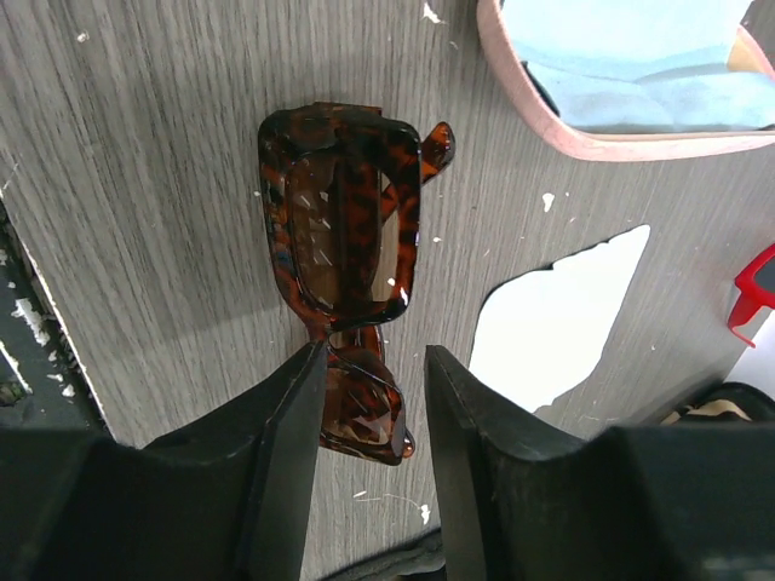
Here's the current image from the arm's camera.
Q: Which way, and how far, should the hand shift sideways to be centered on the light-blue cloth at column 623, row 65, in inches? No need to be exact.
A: right by 3
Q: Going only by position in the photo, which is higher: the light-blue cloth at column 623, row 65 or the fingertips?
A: the light-blue cloth at column 623, row 65
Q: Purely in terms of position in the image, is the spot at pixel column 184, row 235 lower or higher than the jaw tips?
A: higher
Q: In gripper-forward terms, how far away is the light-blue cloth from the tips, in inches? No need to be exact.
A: 4
